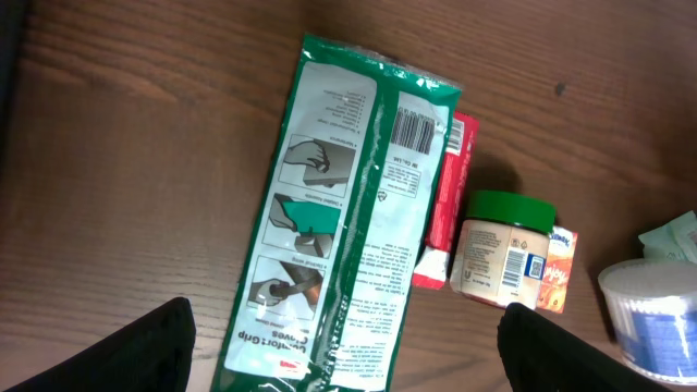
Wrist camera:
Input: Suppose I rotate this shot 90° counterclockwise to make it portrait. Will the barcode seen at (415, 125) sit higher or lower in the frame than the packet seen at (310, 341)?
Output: Higher.
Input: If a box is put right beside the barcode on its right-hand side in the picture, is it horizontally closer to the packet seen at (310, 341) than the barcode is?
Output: No.
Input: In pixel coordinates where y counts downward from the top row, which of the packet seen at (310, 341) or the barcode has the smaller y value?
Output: The barcode.
